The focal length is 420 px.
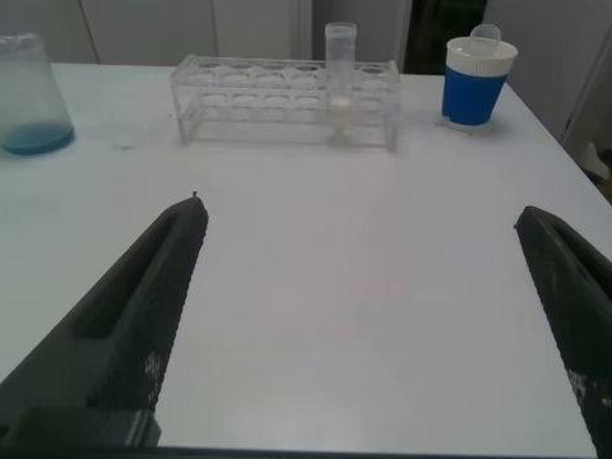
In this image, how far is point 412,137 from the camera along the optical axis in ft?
1.57

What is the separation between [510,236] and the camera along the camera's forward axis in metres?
0.34

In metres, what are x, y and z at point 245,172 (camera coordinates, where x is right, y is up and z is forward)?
(-0.060, 0.057, 0.421)

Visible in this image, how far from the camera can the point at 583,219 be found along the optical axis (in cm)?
35.9

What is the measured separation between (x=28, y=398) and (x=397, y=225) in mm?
317

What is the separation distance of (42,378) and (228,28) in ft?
4.39

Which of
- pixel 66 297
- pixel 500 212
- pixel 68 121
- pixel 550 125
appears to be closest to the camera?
pixel 66 297

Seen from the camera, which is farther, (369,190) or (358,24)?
(358,24)

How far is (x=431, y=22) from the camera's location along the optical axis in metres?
2.76

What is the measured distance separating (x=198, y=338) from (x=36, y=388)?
0.689 feet

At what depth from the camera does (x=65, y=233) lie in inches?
13.84

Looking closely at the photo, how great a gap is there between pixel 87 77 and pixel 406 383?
0.61 m

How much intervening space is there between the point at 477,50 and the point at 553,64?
120.5cm

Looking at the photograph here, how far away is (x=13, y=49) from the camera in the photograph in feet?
1.33

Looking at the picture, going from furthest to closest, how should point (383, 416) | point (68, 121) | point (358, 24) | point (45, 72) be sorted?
point (358, 24)
point (68, 121)
point (45, 72)
point (383, 416)

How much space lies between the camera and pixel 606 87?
1.44m

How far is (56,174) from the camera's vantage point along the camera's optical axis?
0.42m

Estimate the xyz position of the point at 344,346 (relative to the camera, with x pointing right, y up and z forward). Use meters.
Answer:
(0.025, -0.075, 0.263)

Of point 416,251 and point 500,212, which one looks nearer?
point 416,251

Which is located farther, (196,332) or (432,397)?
(196,332)

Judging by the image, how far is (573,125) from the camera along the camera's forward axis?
4.826ft

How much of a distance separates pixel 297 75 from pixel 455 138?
196mm

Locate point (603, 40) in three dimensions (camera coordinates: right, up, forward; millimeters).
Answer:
(962, 612, 1282)
